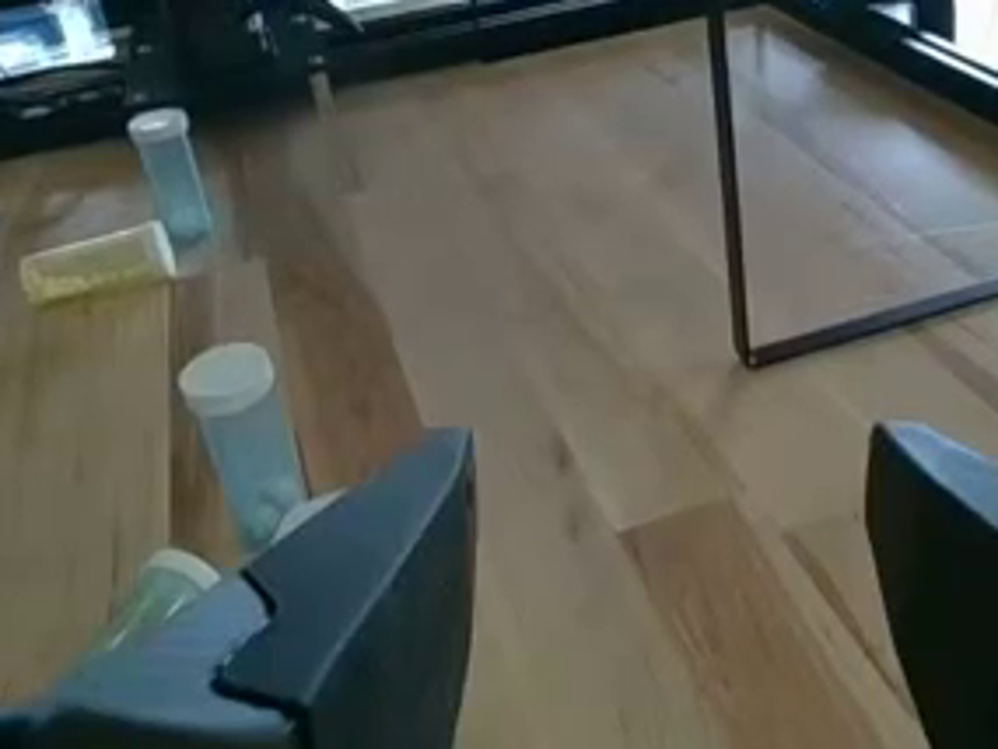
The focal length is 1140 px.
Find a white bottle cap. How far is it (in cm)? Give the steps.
Position in the image: (229, 376)
Endpoints: (188, 398), (266, 359)
Apparent size = sqrt((266 - 188)^2 + (398 - 359)^2) = 87 px
Real size: about 2.5 cm
Depth = focal length * real size / apparent size = 1140 * 2.5 / 87 = 32.8 cm
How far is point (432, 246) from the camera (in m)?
0.52
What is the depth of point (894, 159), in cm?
55.1
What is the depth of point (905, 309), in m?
0.43
